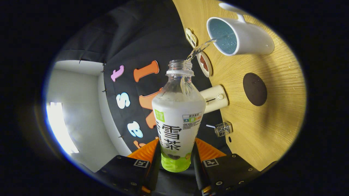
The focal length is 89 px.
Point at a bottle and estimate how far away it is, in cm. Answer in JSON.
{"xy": [178, 114], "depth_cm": 7.6}
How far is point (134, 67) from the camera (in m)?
0.785
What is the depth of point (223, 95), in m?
0.389
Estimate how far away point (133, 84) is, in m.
0.806
